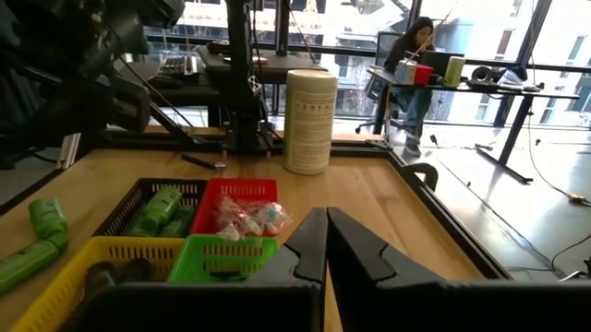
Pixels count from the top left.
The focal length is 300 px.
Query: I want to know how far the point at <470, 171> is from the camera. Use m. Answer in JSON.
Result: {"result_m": 2.850}
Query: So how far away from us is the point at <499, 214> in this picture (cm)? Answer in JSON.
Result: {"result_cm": 219.1}
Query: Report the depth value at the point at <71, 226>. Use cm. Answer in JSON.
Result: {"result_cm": 44.2}
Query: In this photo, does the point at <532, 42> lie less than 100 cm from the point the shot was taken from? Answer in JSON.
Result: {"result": false}
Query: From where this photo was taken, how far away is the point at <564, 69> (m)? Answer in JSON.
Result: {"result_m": 3.597}
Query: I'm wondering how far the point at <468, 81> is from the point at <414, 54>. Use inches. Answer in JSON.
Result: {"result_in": 19.8}
